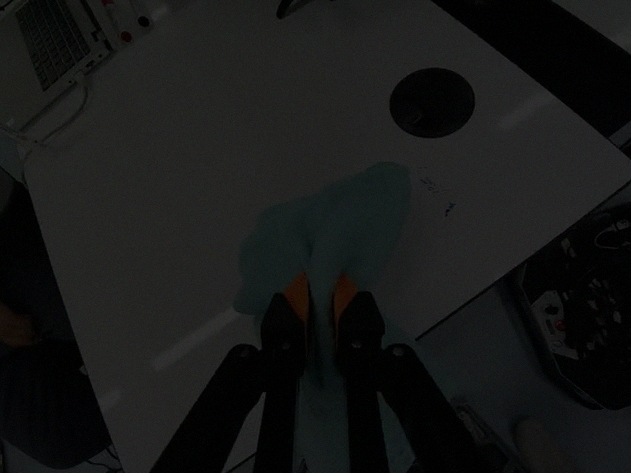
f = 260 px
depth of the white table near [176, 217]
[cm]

31.9 centimeters

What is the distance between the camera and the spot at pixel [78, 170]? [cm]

36.7 centimeters

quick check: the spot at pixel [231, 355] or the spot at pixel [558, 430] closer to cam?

The spot at pixel [231, 355]

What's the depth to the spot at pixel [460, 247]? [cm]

25.0 centimeters

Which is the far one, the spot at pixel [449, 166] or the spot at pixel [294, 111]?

The spot at pixel [294, 111]

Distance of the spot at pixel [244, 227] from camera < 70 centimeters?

Yes

